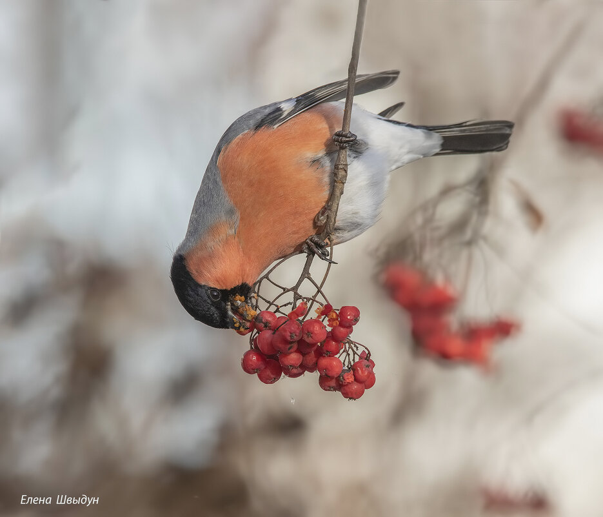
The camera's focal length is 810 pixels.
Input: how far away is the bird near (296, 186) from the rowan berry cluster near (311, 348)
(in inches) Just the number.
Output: 2.8
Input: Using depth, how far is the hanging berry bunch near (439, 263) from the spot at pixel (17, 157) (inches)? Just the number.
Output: 8.2
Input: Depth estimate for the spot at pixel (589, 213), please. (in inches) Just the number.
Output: 15.3
